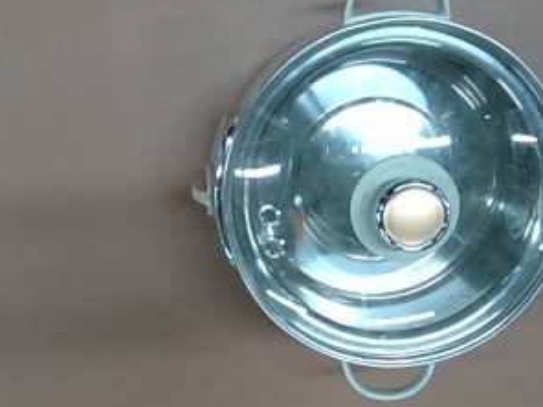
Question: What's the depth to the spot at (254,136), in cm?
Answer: around 49.7 centimetres

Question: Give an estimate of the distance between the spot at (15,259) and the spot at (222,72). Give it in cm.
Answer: around 24.7 centimetres

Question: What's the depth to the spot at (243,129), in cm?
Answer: around 48.8 centimetres

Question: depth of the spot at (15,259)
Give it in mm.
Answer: around 628 millimetres

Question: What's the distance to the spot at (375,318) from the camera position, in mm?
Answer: around 541 millimetres

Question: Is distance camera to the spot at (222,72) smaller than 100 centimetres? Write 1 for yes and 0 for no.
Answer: 1

